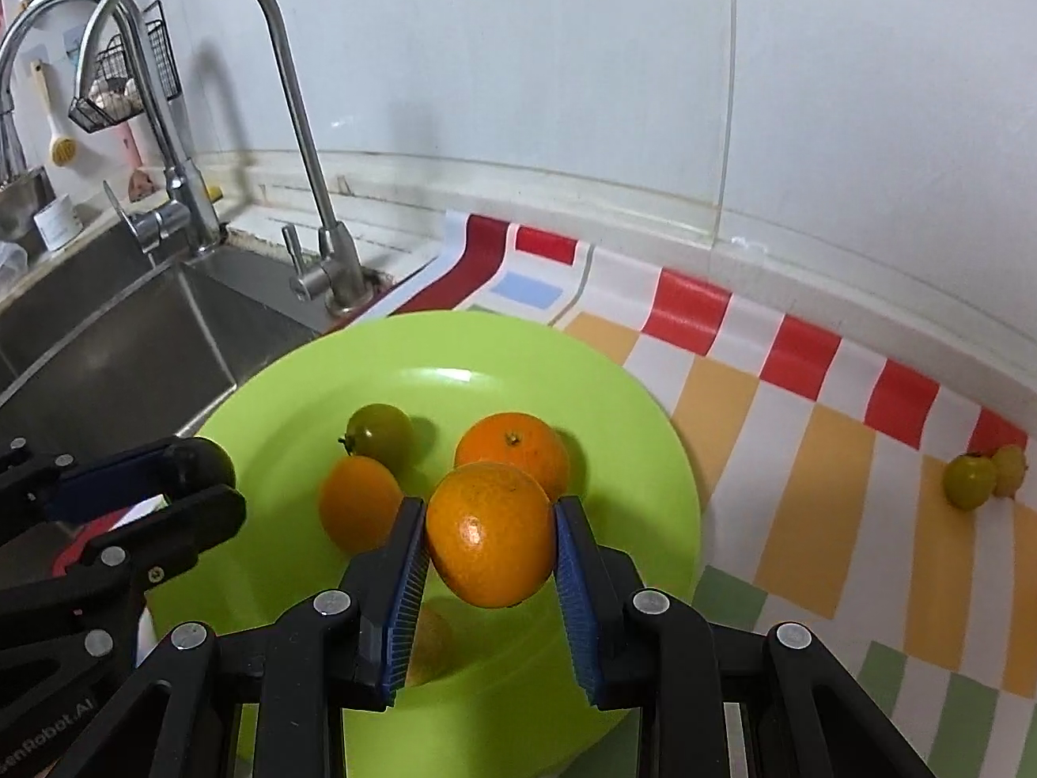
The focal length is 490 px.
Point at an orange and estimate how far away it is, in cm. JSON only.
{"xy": [489, 519], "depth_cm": 10.6}
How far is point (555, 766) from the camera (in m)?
0.103
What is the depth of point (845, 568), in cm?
14.5
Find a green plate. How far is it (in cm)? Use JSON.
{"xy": [506, 715], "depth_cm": 11.9}
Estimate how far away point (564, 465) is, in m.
0.169
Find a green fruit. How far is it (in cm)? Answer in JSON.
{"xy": [379, 430], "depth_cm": 19.1}
